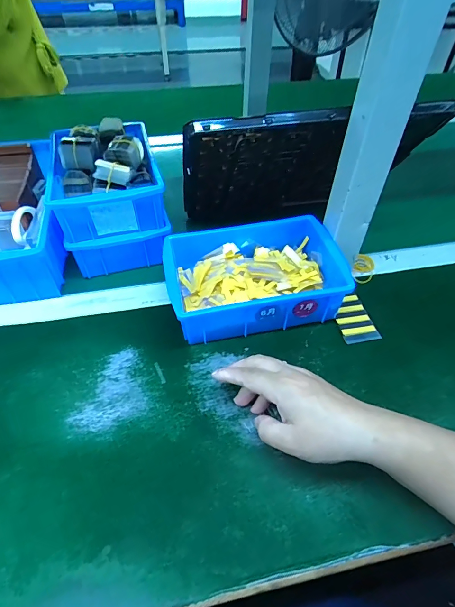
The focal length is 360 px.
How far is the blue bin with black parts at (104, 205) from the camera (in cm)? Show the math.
Opposite edges: (46, 186), (164, 186)
True span ≈ 15.7 cm
Span in the image = 164 - 46 = 118 px
Distance = focal length * true span / span in the image = 360 * 15.7 / 118 = 47.9 cm
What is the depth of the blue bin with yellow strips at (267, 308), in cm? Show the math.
Opposite edges: (167, 292), (348, 263)
True span ≈ 22.7 cm
Span in the image = sqrt((348 - 167)^2 + (292 - 263)^2) = 183 px
Distance = focal length * true span / span in the image = 360 * 22.7 / 183 = 44.7 cm
